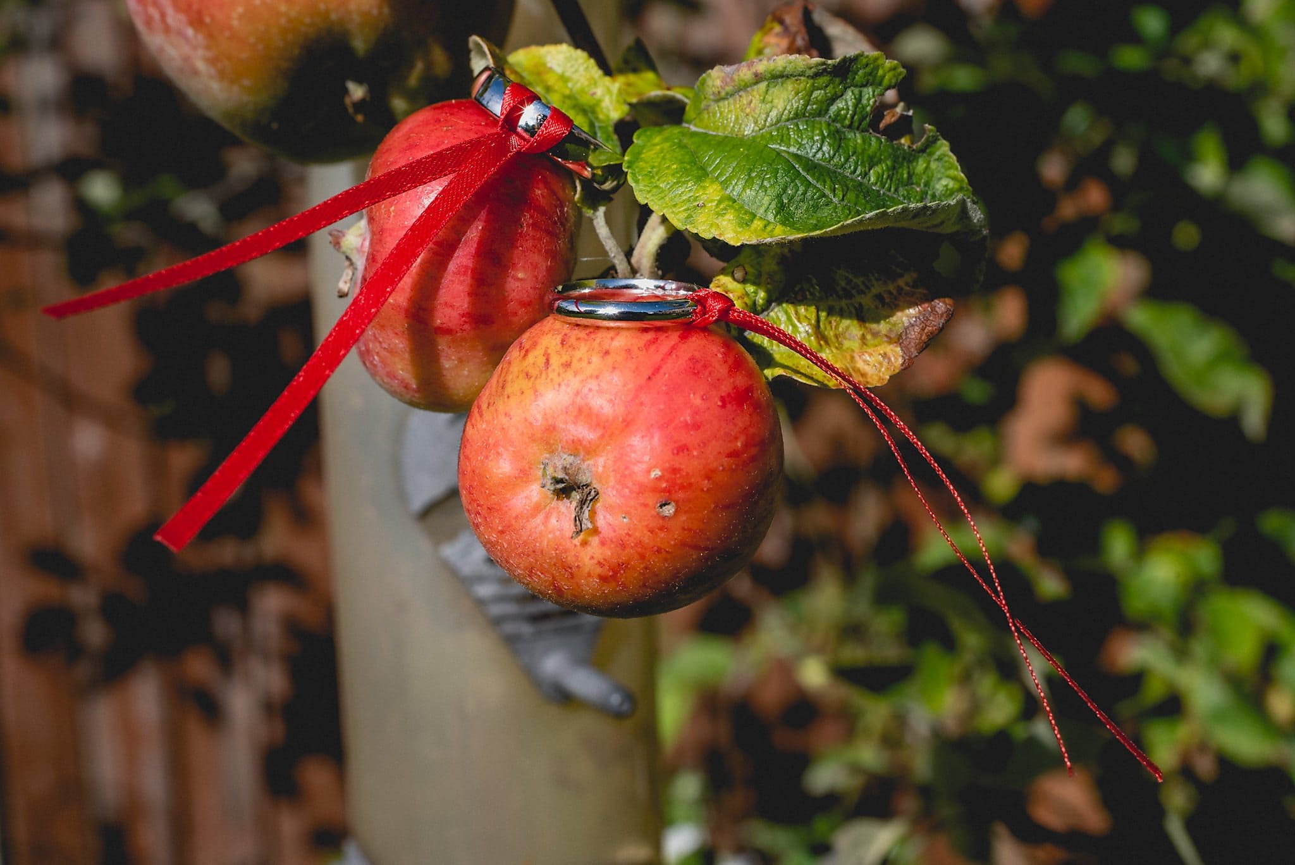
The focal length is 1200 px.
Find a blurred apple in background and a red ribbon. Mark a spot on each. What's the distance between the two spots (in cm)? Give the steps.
Blurred apple in background: at (464, 264), depth ≈ 17.9 cm
Red ribbon: at (365, 302), depth ≈ 16.8 cm
Difference in the image plane ≈ 1.4 cm
Depth difference = 17.9 − 16.8 = 1.1 cm
Straight-line distance = √(difference in the image plane² + depth difference²) = √(1.4² + 1.1²) = 1.8 cm
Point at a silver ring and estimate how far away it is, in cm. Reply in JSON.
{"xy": [626, 300], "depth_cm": 16.4}
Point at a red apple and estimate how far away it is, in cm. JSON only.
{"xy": [622, 463], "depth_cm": 16.7}
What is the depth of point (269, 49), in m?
0.21
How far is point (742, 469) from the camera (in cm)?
16.9
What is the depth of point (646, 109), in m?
0.20
